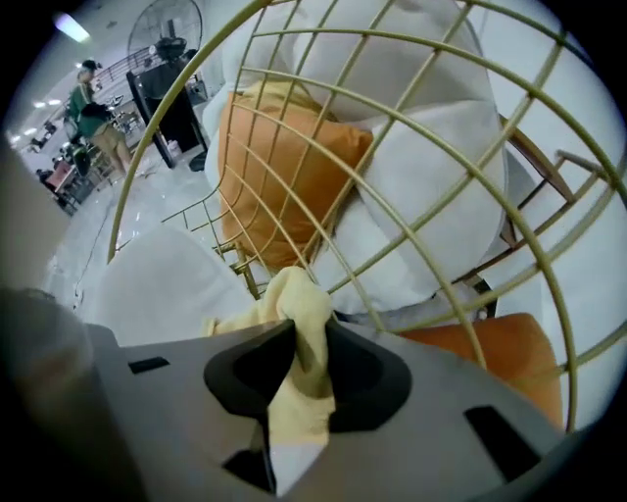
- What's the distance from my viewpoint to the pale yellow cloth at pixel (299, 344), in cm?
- 10.4 cm
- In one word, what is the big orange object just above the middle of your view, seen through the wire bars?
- Pillow
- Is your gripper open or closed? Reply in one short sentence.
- My gripper is closed on a piece of cloth.
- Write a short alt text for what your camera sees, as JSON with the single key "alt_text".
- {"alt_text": "A robot gripper holds a pale yellow cloth beside a gold wire basket, with white and orange cushions behind it."}
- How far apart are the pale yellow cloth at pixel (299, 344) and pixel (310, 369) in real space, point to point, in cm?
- 2.2 cm
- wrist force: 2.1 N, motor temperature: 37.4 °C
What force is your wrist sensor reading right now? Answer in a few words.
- 2.1 N at the wrist
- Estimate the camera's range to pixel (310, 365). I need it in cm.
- 9.7 cm
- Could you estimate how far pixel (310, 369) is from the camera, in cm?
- 9.7 cm
